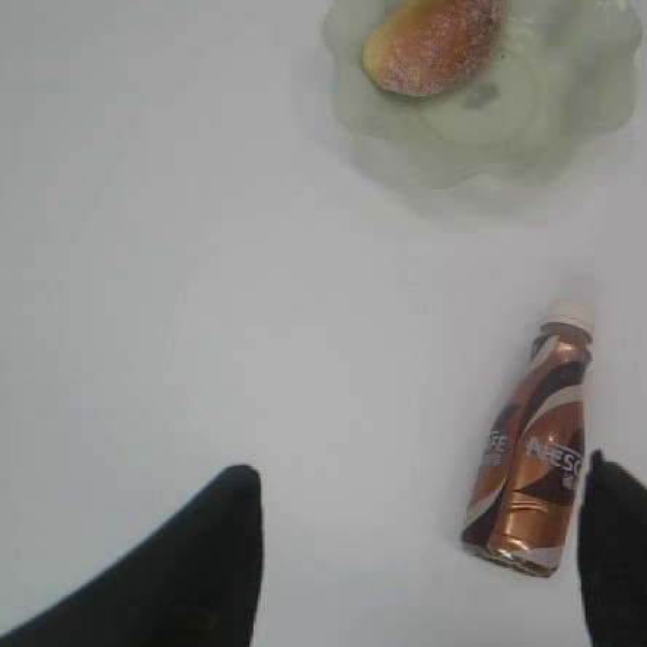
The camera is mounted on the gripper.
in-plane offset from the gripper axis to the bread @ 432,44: Right: 1.0 cm, then up: 7.6 cm.
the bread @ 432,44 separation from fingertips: 43.1 cm.
